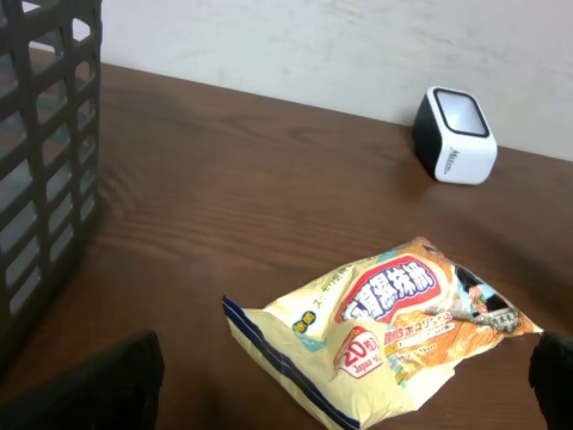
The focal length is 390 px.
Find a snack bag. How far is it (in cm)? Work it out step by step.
Location: (417, 324)
Edges: (267, 371), (503, 298)
Apparent span = sqrt((503 - 267)**2 + (371 - 298)**2) = 247 px
Physical span ~ 17.3 cm
Distance from the camera = focal length * physical span / apparent span = 390 * 17.3 / 247 = 27.3 cm
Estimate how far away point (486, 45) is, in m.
0.57
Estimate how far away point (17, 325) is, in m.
0.21
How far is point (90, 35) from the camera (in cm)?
20.6
